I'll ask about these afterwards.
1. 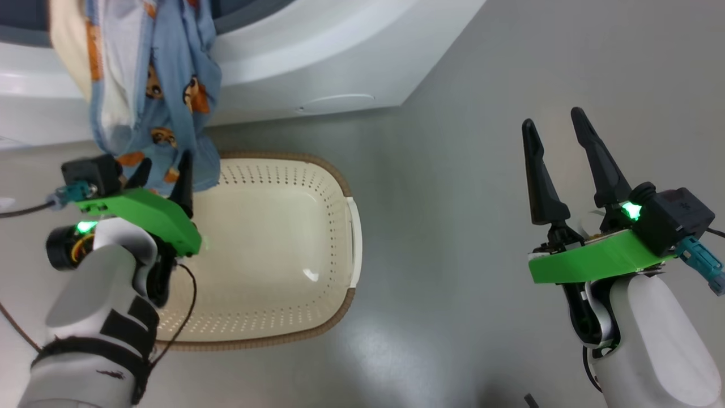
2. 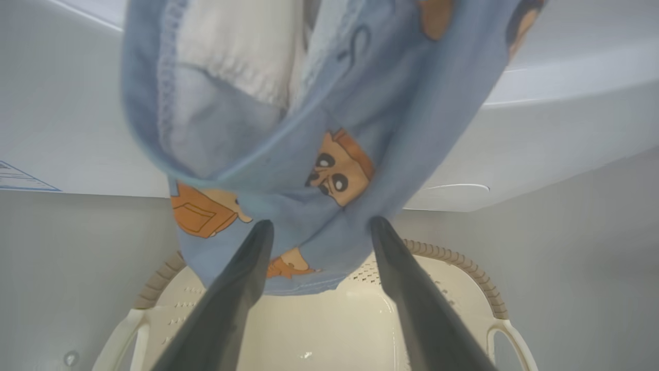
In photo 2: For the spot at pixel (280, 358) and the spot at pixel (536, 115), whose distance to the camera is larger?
the spot at pixel (280, 358)

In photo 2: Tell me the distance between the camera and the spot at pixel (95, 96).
133 millimeters

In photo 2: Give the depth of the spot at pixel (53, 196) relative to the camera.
283 millimeters

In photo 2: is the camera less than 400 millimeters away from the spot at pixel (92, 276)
yes

